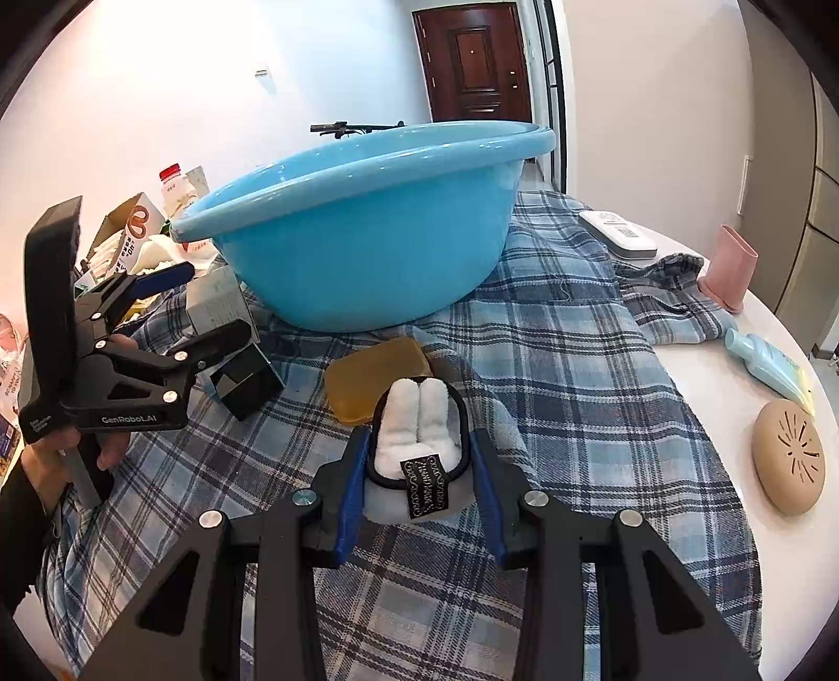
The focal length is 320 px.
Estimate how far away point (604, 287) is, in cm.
20.7
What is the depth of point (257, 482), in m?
0.154
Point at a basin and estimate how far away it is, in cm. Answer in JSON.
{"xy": [366, 262], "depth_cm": 16.2}
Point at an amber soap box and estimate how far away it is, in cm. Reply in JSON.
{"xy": [374, 380], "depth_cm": 17.4}
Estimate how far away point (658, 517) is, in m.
0.104
